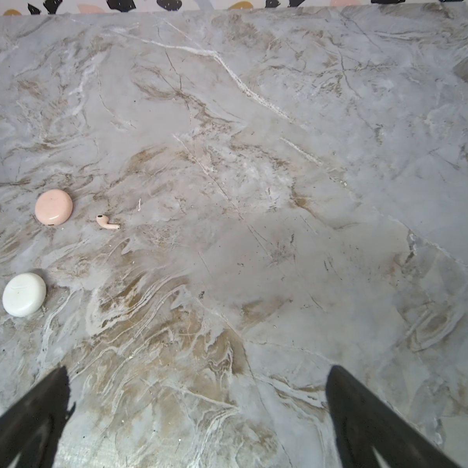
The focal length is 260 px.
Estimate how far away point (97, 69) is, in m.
0.472
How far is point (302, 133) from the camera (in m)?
0.381
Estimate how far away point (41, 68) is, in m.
0.488
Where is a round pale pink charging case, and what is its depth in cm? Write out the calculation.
Location: (54, 207)
Endpoints: (35, 207), (72, 207)
Span in the image = 72 - 35 = 37 px
Actual span ≈ 5.1 cm
Distance from the camera = focal length * actual span / span in the image = 260 * 5.1 / 37 = 35.8 cm
